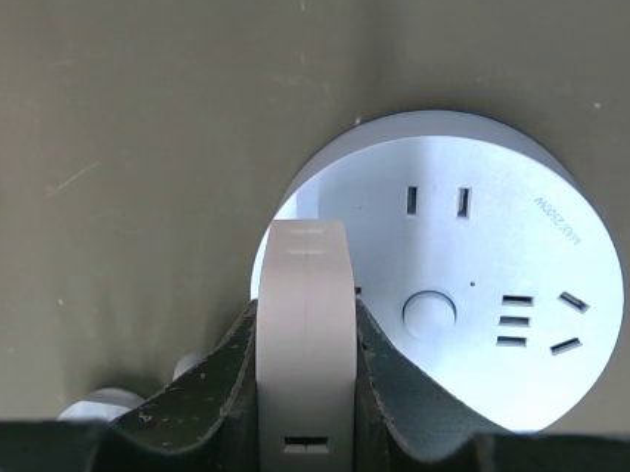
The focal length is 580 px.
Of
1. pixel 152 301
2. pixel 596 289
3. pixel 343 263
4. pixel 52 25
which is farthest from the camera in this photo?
pixel 152 301

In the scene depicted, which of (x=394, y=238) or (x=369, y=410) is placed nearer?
(x=369, y=410)

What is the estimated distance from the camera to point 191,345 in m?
0.208

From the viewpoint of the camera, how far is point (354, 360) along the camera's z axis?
9.7 cm

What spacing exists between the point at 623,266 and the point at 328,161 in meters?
0.098

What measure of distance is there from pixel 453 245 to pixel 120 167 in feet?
0.355

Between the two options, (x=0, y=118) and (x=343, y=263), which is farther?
(x=0, y=118)

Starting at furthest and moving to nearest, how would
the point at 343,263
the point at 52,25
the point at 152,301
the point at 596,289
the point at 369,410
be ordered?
the point at 152,301 → the point at 52,25 → the point at 596,289 → the point at 343,263 → the point at 369,410

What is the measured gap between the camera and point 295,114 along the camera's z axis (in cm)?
16.9

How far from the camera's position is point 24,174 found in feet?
0.626

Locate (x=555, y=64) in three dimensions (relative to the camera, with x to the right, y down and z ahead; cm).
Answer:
(6.5, -4.6, 15.3)

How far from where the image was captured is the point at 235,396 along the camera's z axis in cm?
8.6

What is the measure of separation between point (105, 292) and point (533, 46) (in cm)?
15.8

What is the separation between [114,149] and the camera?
0.598 feet

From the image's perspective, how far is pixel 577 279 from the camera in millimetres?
136

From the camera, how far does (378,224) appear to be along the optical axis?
140mm

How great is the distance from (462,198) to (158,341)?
0.127 metres

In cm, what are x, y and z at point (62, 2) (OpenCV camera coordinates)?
(-7.3, -6.8, 16.7)

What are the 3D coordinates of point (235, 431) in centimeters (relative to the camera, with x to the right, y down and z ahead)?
(-1.0, 2.5, 7.3)

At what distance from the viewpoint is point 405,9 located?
0.154 m

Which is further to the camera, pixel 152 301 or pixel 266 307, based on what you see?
pixel 152 301

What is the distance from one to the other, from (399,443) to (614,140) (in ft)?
0.500

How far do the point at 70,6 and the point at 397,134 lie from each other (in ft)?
0.341
